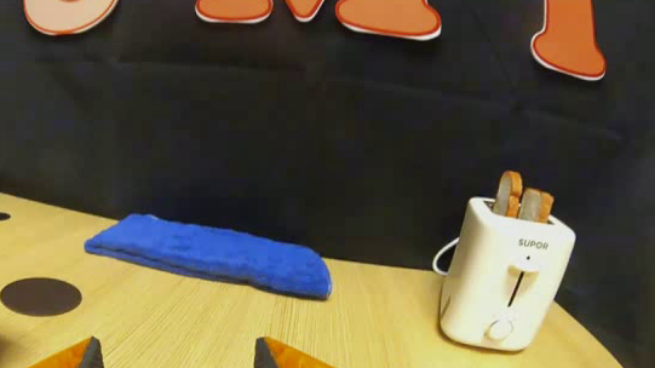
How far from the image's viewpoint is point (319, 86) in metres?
0.548

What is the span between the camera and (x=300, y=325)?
1.346ft

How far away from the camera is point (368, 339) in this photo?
1.310ft

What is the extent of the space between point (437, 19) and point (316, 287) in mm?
442

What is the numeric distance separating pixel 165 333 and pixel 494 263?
0.340 m

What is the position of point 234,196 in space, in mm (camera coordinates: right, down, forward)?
(-148, 23, 604)

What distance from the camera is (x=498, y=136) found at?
53.9cm

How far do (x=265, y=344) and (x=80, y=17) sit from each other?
2.259ft

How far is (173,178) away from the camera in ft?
1.968

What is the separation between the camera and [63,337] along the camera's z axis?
0.879ft

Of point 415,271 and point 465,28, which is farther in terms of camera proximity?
point 415,271

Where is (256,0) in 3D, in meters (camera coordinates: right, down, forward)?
(-0.084, -0.309, 0.515)

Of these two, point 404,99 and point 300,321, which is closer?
point 300,321

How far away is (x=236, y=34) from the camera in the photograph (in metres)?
0.531

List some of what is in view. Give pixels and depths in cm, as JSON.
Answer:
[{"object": "pale wooden table", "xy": [389, 338], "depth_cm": 40.8}]

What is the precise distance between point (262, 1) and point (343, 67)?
0.533ft

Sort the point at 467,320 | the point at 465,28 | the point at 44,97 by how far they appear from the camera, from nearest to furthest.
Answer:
the point at 467,320 < the point at 465,28 < the point at 44,97

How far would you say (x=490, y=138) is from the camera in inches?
21.35
